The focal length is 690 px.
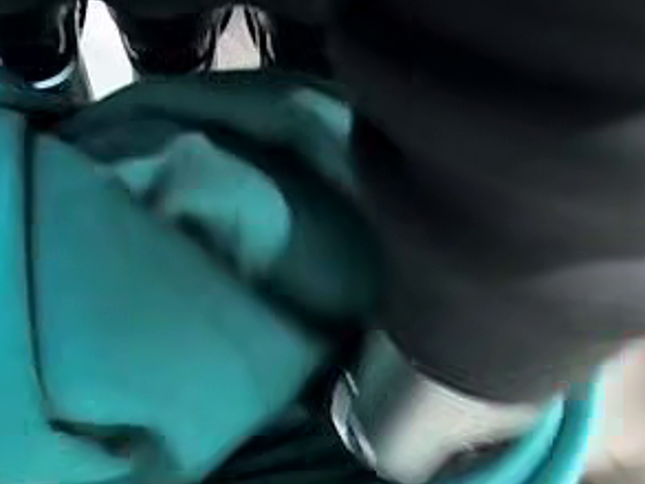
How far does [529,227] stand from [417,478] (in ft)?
0.135

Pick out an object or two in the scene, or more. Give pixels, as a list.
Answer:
- teal garment (117, 443)

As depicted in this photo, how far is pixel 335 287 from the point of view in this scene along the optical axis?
0.092 meters

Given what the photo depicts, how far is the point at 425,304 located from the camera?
7.9cm

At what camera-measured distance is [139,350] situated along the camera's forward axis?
0.088 meters

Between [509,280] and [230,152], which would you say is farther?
[230,152]

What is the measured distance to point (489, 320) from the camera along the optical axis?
7.7 centimetres

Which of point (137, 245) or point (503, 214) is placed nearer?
point (503, 214)

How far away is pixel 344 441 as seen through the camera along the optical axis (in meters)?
0.093

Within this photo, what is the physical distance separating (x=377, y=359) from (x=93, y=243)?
0.042 metres

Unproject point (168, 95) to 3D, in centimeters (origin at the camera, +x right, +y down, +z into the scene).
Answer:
(-2.3, -2.1, 10.6)

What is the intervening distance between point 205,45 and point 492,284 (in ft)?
0.271

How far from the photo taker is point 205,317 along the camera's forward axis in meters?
0.090

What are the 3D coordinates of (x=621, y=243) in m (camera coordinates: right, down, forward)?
(0.028, 0.000, 0.067)

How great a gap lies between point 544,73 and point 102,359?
6.1cm

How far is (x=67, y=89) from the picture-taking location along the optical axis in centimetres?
12.0

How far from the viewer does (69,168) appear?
101 mm
